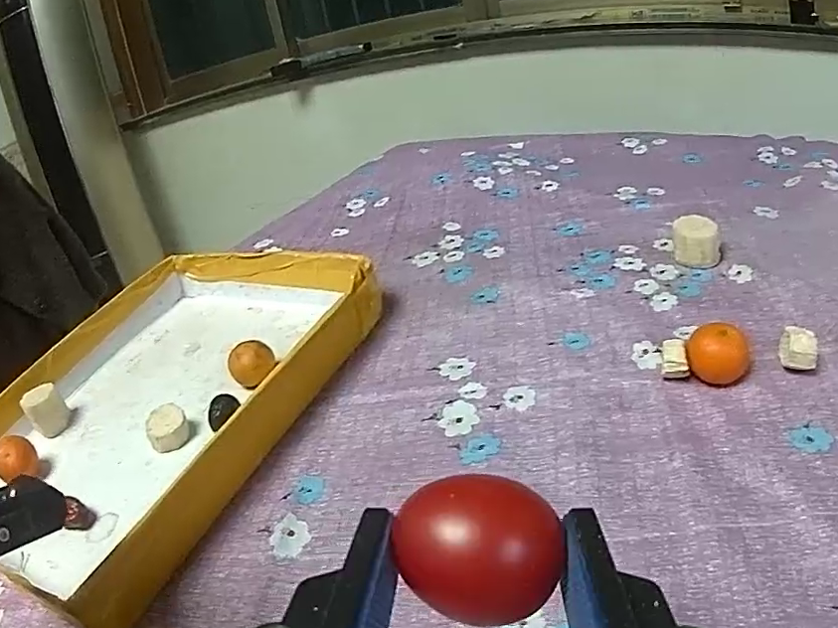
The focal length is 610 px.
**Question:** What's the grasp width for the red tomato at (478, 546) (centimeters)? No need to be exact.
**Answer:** roughly 3 cm

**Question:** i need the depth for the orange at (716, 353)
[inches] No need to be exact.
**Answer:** The camera is 12 in from the orange at (716, 353).

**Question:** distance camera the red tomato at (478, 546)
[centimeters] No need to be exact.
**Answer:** About 10 cm from the camera.

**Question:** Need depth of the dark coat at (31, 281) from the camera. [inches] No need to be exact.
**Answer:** Its depth is about 36 in.

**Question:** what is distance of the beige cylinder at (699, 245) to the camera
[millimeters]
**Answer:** Somewhere near 405 mm.

